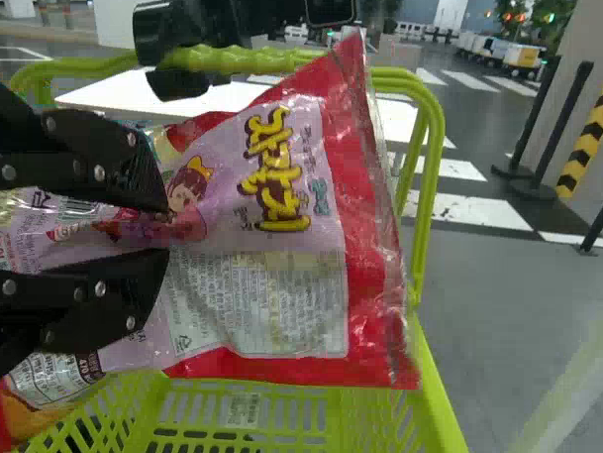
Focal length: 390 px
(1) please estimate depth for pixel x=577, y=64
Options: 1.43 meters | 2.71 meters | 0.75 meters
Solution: 2.71 meters
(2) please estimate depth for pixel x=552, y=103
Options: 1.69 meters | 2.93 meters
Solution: 2.93 meters
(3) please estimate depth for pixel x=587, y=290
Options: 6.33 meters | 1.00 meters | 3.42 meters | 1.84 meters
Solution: 1.84 meters
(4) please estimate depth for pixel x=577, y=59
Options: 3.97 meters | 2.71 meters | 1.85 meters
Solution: 2.71 meters
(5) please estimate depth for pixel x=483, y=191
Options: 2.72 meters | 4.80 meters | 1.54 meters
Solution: 2.72 meters
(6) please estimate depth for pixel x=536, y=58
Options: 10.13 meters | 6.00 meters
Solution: 6.00 meters
